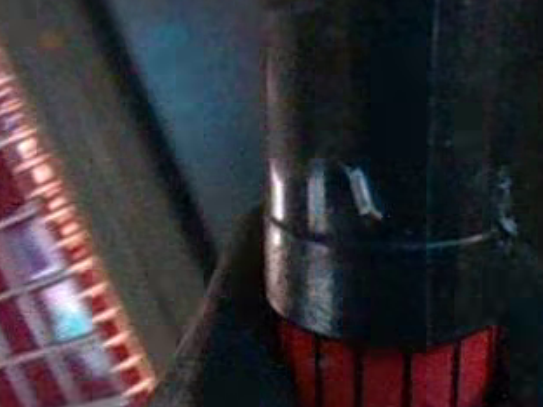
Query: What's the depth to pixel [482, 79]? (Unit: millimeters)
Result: 56
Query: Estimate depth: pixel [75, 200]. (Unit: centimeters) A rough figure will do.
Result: 51
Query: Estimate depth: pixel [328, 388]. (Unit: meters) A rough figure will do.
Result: 0.06
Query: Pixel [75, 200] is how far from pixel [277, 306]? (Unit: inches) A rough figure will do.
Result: 18
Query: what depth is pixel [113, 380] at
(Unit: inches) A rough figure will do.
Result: 20
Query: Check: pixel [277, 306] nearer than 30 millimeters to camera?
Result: no
